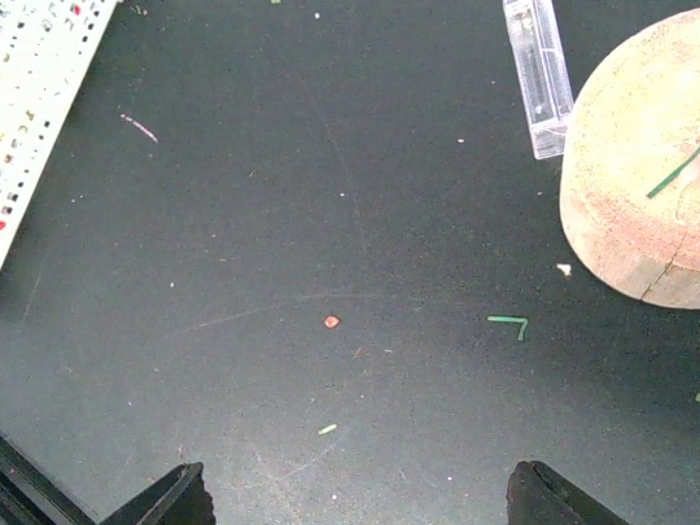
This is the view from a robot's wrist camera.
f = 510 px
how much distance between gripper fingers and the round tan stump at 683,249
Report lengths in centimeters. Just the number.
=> 13.0
